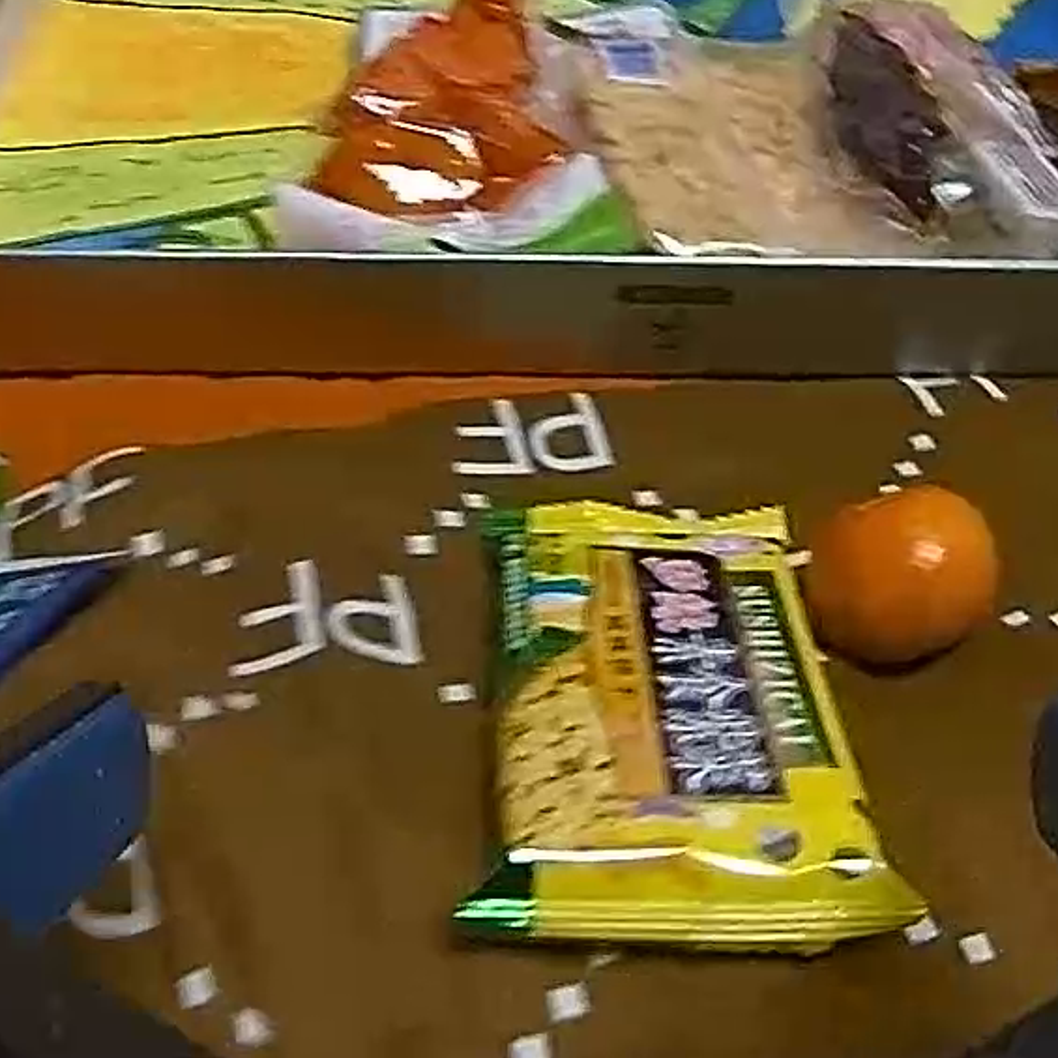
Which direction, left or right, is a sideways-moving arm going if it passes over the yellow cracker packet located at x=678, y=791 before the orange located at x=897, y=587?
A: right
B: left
A

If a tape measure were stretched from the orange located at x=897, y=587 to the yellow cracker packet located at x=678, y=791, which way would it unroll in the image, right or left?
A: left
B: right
A

